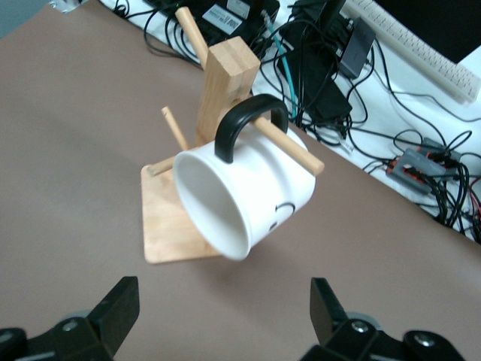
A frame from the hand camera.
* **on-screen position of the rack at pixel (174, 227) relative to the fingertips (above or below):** above
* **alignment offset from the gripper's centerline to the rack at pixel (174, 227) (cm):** 9.8 to the left, 3.3 down
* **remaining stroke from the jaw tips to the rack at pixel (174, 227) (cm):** 29.6
